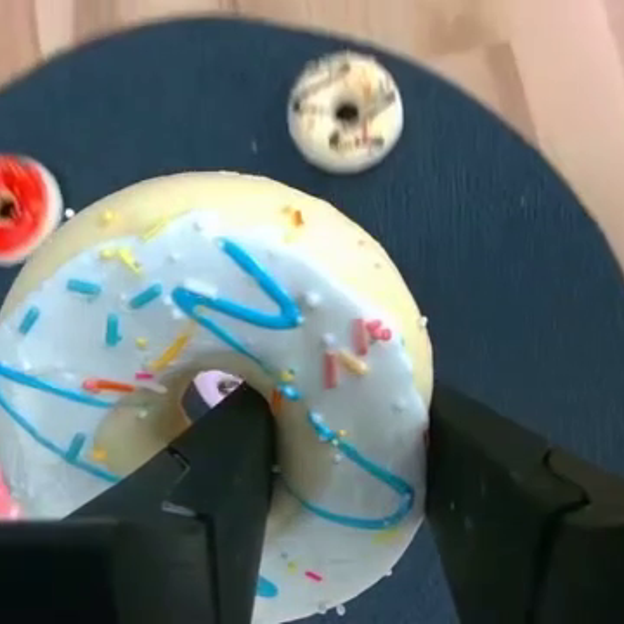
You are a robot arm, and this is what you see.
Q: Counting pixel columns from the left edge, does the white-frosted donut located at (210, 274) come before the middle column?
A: yes
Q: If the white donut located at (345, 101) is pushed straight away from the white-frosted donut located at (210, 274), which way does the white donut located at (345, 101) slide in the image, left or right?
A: right
